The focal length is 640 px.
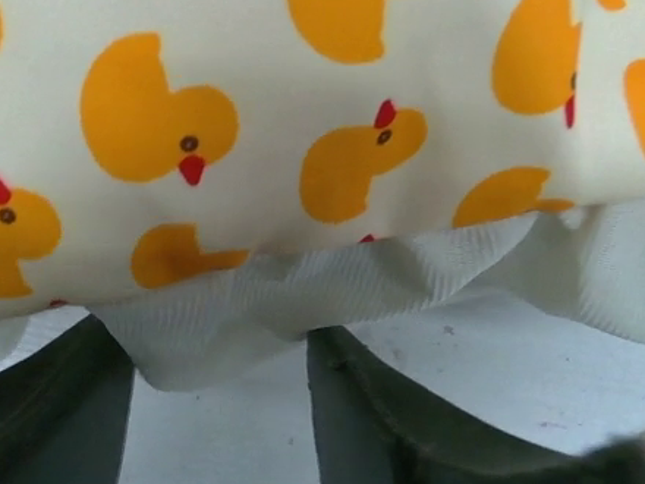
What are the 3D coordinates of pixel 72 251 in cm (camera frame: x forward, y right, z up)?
(7.2, -2.9, -0.1)

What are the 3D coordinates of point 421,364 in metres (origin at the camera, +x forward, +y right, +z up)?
(0.236, 0.035, -0.044)

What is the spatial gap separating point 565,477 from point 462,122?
0.047m

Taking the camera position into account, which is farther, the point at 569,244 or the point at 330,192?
the point at 569,244

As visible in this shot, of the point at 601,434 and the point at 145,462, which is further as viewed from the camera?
the point at 601,434

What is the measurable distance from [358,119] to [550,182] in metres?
0.028

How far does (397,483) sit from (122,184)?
0.140ft

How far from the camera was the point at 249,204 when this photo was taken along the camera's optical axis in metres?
0.075

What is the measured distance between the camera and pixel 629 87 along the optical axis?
3.39 inches

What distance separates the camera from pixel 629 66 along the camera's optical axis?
0.086 meters

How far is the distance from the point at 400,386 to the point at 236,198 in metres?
0.042

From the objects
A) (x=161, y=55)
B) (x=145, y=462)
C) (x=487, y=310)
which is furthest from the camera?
(x=487, y=310)

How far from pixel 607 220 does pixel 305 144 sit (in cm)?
6.4

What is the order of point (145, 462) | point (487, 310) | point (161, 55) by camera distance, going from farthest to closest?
point (487, 310) > point (145, 462) > point (161, 55)

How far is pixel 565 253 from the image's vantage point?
0.397 feet

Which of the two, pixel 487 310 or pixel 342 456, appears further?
pixel 487 310

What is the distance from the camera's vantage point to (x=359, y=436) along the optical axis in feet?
0.270

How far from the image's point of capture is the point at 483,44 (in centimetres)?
7.2

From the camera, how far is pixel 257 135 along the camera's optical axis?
7.1 cm

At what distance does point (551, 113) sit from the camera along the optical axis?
0.079m

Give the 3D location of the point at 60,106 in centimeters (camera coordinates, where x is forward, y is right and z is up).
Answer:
(6.4, -2.7, 1.4)

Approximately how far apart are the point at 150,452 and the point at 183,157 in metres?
0.172

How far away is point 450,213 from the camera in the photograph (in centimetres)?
8.4
